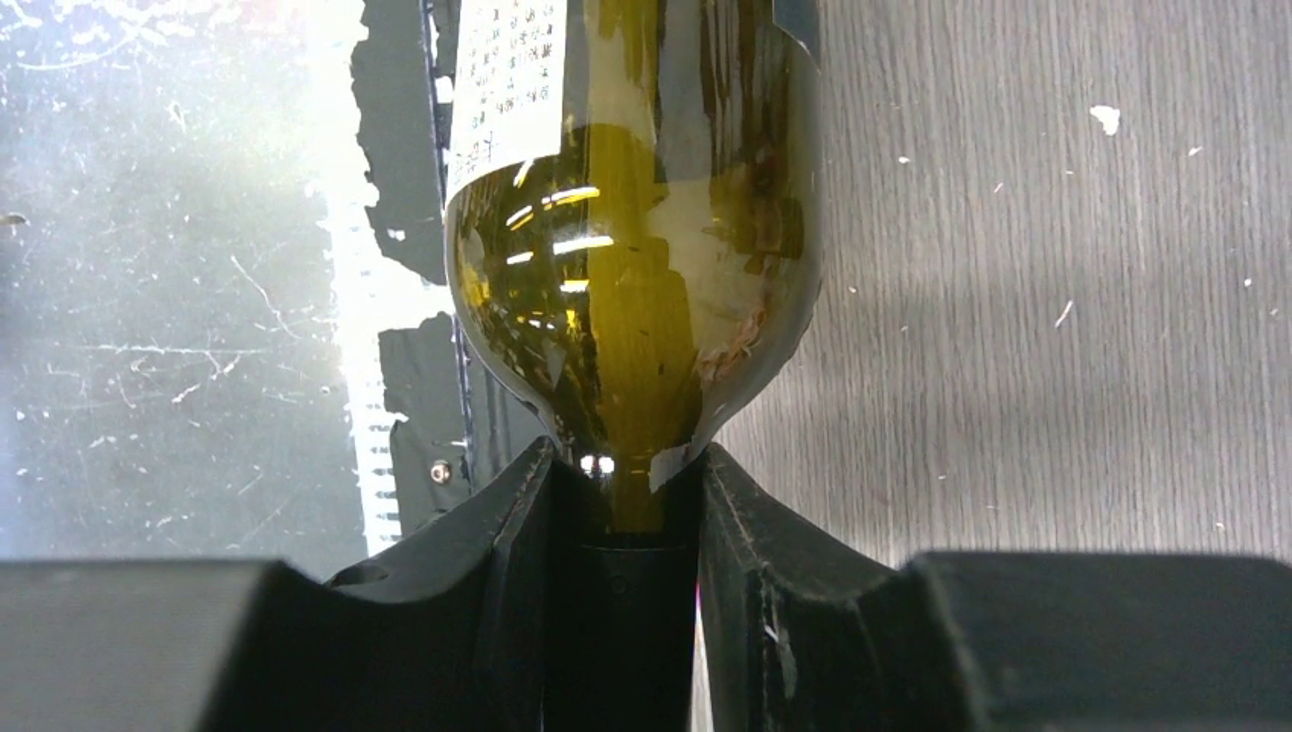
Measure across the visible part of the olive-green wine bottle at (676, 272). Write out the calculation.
Actual size ≈ 6.7 cm
Edges: (448, 272), (818, 272)
Size in the image = 818 - 448 = 370 px
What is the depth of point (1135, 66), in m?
0.212
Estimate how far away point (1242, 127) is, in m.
0.205
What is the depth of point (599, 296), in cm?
10.4
